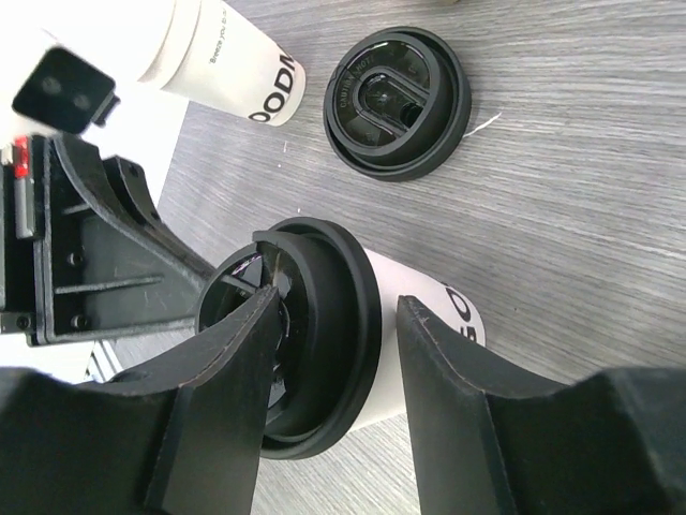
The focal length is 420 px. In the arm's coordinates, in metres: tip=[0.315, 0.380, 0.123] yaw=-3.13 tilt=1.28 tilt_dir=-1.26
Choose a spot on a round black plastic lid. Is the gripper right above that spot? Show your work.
Round black plastic lid: at (399, 96)
Where the gripper would land: (336, 307)
Offset right in the picture ~ -0.013 m, ignoring height (the point only appears right of the landing spot because of the viewpoint)
Offset up in the picture ~ 0.130 m
Picture right, in the arm's axes = (cos(yaw), sin(yaw)) = (cos(-3.13), sin(-3.13)) = (-1.000, -0.012)
Picture up, in the arm's axes = (-sin(yaw), cos(yaw)) = (0.012, -1.000)
Move = offset right * picture right + offset up * picture up = -0.013 * (-1.000, -0.012) + 0.130 * (0.012, -1.000) = (0.015, -0.130) m
New position = tip + move = (0.315, 0.380) + (0.015, -0.130) = (0.330, 0.250) m
Length of the move = sqrt(0.015**2 + (-0.130)**2) = 0.131 m
Lined up (within 0.02 m)? 0.131 >= 0.02, so no
